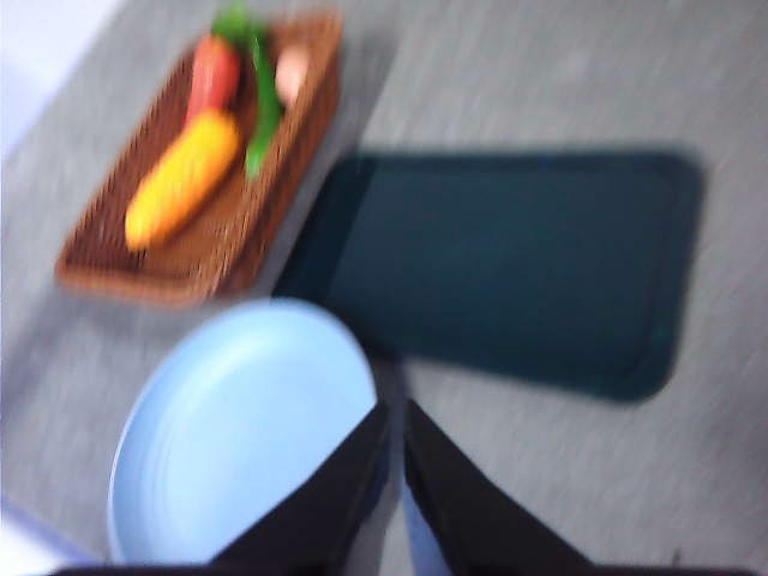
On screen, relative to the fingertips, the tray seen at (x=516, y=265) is higher.
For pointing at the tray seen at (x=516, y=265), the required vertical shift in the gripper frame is down.
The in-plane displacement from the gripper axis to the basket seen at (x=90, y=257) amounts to 261 millimeters left and 74 millimeters down.
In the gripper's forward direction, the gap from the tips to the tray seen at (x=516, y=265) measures 209 millimeters.
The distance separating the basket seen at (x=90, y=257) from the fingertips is 437 millimeters.
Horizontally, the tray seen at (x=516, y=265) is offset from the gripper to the right.
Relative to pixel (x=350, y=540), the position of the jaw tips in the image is higher.
